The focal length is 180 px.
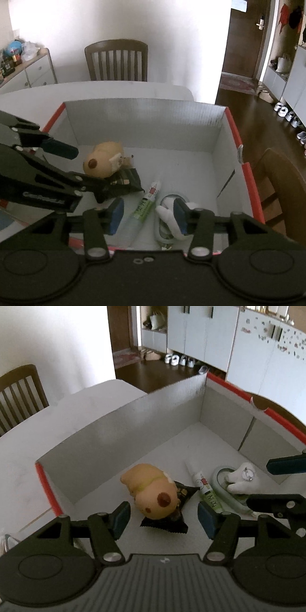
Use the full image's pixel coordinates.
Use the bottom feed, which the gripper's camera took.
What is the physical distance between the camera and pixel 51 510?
0.235 meters

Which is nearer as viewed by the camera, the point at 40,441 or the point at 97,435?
the point at 97,435

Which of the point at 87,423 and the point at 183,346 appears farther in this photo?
the point at 183,346

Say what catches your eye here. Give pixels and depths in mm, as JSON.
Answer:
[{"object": "white table", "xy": [25, 447], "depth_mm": 316}, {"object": "black snack packet", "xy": [166, 524], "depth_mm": 185}, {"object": "tan plush toy", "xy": [153, 492], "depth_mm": 162}, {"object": "white tooth-shaped plush", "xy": [241, 479], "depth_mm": 209}, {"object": "pale green round dish", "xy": [221, 492], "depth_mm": 225}]

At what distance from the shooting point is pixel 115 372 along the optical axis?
207.8 centimetres

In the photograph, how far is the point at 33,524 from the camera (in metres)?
0.219

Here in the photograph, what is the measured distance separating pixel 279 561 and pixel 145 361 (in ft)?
8.673

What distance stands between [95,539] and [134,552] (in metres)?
0.149

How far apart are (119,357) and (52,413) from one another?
7.928 ft

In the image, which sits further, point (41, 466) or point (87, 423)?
point (87, 423)

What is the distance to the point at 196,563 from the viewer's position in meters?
0.053

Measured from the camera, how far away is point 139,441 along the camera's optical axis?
0.840 feet

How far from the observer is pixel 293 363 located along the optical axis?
97.1 centimetres

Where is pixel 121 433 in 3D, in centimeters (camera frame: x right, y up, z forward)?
(-4.0, 3.3, 22.2)

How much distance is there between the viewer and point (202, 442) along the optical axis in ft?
0.987

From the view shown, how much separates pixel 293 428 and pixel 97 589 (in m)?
0.258

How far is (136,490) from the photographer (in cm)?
17.6

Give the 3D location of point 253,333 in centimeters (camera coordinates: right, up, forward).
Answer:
(88.9, 117.2, 111.1)
